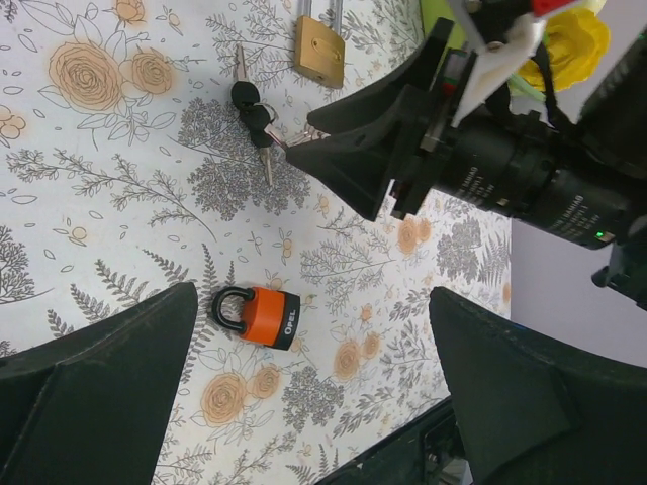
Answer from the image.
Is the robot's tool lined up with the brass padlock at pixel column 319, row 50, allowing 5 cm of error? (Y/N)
Y.

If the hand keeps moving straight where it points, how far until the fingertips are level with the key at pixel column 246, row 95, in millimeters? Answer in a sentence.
Along the gripper's pointing direction, the key at pixel column 246, row 95 lies ahead of the fingertips by 197 mm.

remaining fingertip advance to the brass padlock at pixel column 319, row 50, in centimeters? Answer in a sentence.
Looking down the gripper's axis, the fingertips are behind the brass padlock at pixel column 319, row 50 by 27.6 cm.

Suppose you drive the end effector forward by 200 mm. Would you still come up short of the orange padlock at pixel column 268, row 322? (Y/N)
N.

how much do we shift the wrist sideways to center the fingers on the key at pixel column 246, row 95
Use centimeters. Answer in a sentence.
Taken left-right from the claw, the key at pixel column 246, row 95 is located 5.2 cm to the left.

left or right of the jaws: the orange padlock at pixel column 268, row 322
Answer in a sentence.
For alignment with the orange padlock at pixel column 268, row 322, the direction of travel is left.

